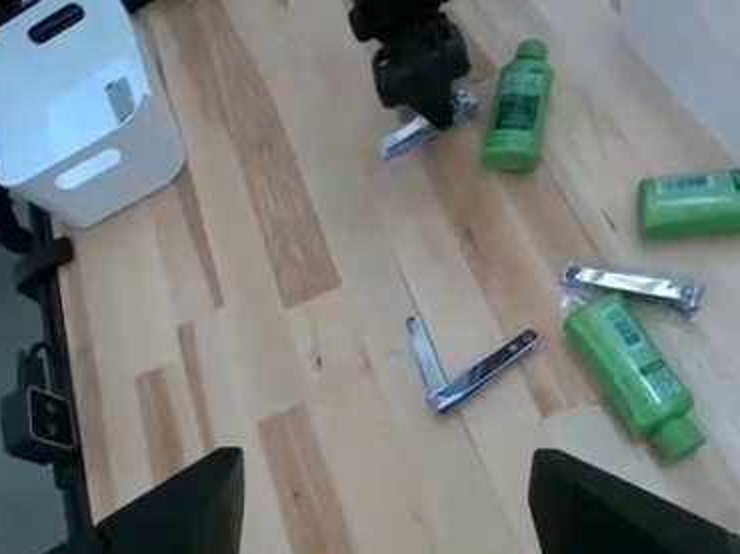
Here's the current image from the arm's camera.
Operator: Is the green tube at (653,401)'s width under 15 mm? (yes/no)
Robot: no
